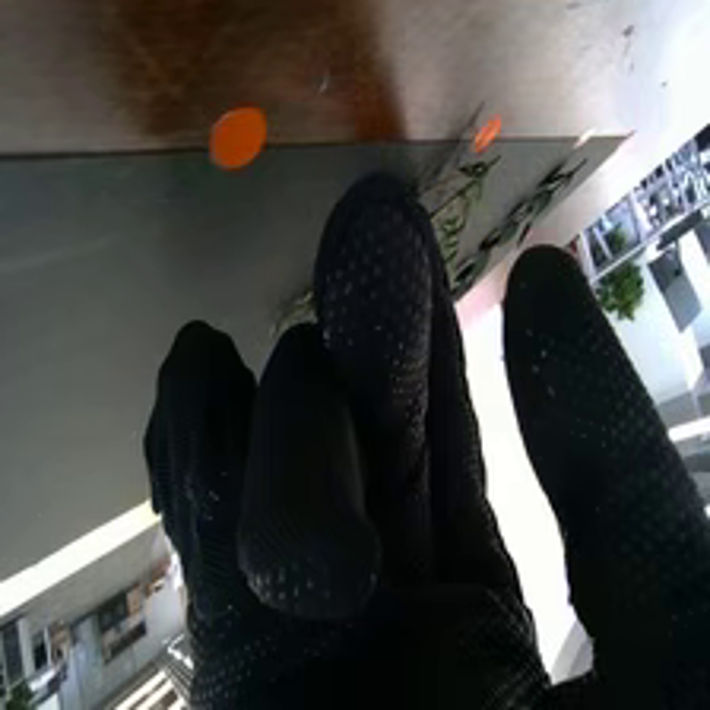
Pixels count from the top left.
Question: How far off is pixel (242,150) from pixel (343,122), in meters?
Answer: The distance is about 0.027 m.

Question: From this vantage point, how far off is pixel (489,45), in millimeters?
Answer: Roughly 104 mm.

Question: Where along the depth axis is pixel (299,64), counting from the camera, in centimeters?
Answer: It's roughly 7.7 cm from the lens.

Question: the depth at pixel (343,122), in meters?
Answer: Roughly 0.096 m.

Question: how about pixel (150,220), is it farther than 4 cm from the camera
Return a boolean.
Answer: True

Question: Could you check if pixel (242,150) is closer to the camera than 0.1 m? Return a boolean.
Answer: True

